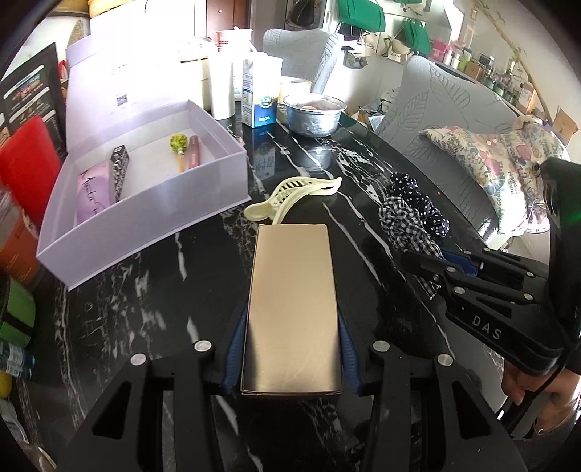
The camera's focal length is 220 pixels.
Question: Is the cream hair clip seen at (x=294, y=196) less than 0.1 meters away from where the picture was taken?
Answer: Nope

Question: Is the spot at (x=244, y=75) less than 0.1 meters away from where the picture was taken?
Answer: Nope

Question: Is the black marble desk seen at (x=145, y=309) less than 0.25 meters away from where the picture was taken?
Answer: Yep

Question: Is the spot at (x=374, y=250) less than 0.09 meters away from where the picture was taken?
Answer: Nope

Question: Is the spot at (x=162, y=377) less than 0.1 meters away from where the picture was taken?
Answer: Yep

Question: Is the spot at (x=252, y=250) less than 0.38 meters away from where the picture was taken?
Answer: Yep

